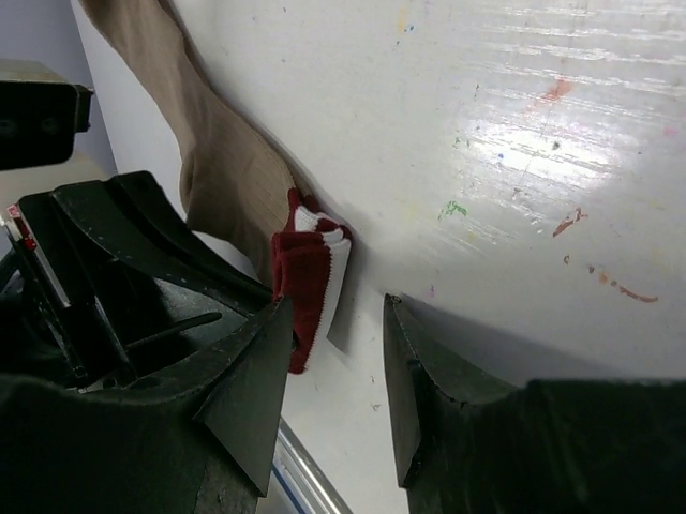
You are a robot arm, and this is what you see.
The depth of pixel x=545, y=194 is 9.1 centimeters.
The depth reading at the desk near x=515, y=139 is 9.3 centimeters.
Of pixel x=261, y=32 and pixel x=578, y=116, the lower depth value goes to pixel x=578, y=116.
